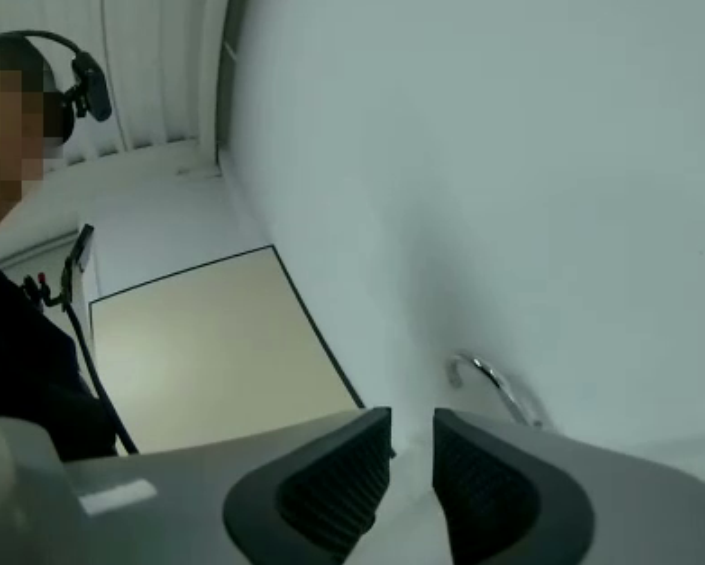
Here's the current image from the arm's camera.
[INFO] the faucet at 500,385 z distance from camera (cm): 35.5
[INFO] far object the spot at pixel 237,195 vs the spot at pixel 430,379: spot at pixel 237,195
[INFO] the spot at pixel 399,148 camera range (cm): 46.4
